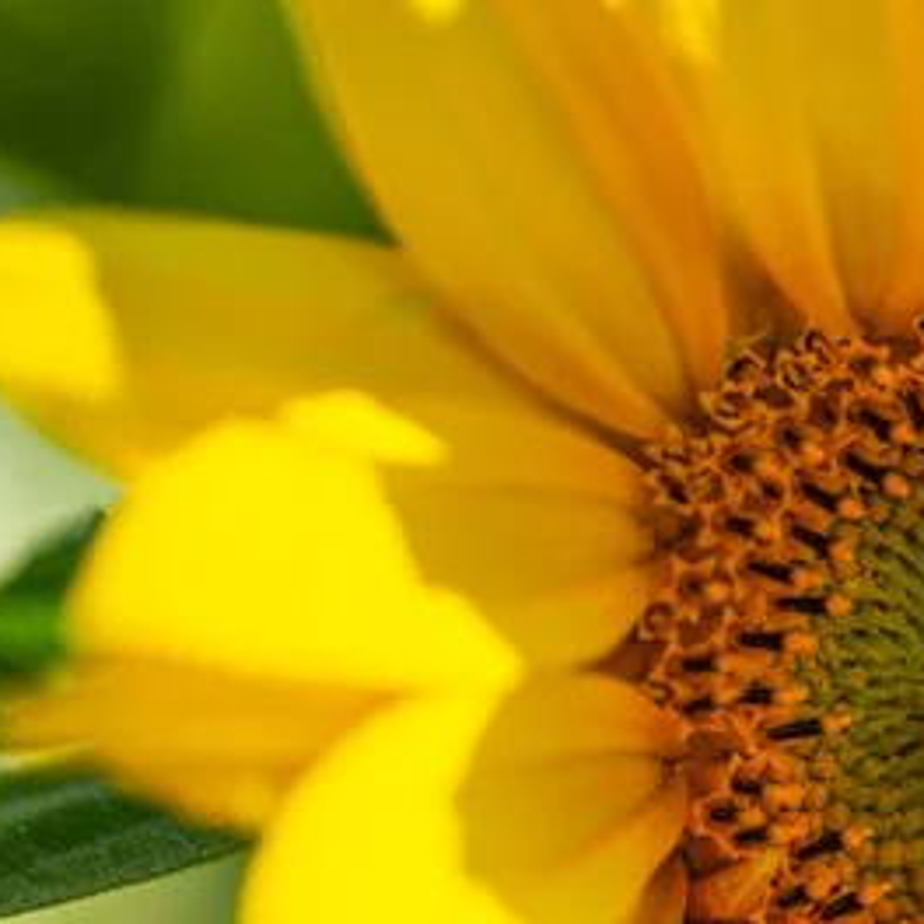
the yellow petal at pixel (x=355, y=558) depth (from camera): 18 centimetres.
